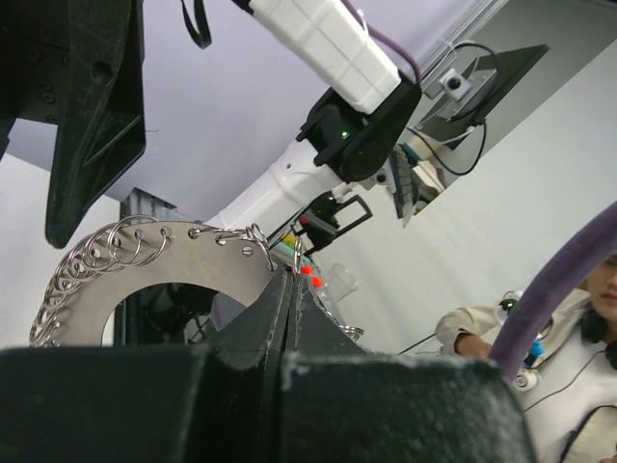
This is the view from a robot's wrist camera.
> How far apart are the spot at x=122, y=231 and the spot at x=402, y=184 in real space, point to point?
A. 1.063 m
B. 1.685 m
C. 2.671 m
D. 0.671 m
D. 0.671 m
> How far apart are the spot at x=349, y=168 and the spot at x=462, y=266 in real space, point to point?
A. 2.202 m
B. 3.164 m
A. 2.202 m
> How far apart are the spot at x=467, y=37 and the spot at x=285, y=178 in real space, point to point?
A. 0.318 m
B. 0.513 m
B. 0.513 m
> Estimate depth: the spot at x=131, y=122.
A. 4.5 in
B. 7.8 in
B. 7.8 in
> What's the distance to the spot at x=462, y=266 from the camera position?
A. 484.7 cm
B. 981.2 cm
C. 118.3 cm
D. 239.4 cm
D. 239.4 cm
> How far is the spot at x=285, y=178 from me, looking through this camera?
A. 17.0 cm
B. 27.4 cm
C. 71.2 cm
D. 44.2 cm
D. 44.2 cm
